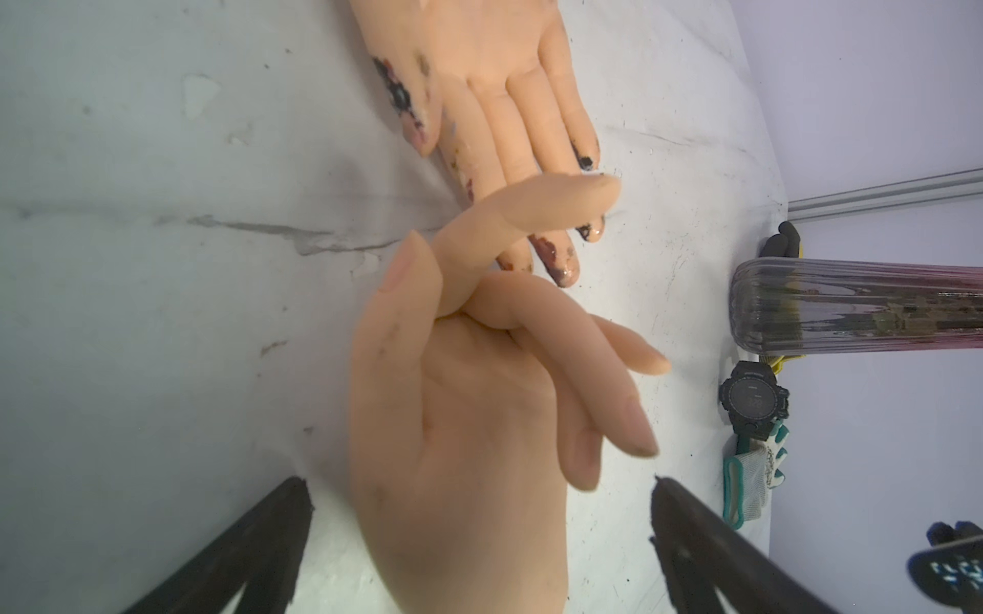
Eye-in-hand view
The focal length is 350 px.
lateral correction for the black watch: Right
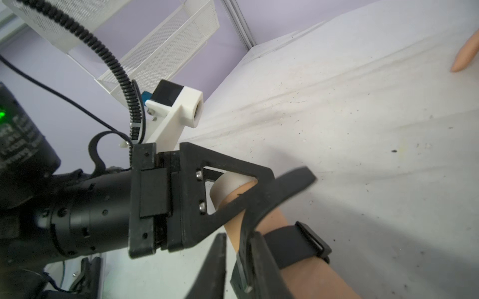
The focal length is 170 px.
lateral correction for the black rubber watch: Right
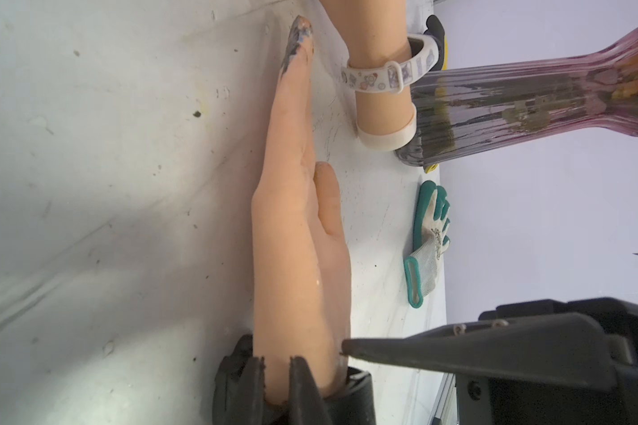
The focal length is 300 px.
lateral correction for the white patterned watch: Right
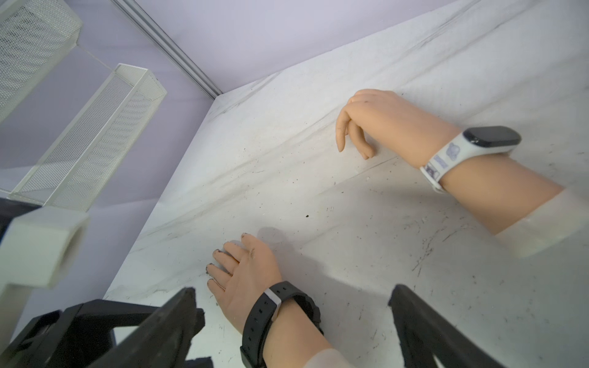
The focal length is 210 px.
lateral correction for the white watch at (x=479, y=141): Right
